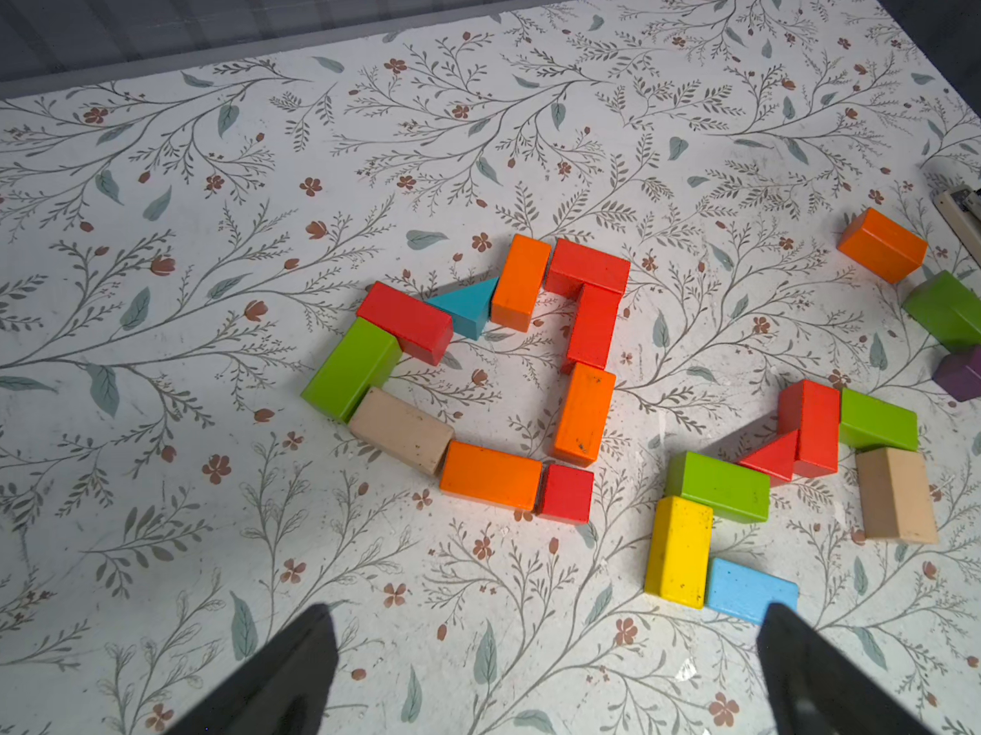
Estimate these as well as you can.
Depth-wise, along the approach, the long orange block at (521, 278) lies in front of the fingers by 0.250 metres.
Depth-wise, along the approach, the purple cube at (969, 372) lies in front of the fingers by 0.250 metres.
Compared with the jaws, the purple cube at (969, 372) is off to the right.
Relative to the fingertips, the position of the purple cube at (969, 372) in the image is higher.
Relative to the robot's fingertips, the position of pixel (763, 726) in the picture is lower.
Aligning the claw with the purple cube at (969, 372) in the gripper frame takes 0.340 metres to the right and 0.065 metres down.
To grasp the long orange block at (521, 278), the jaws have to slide left.
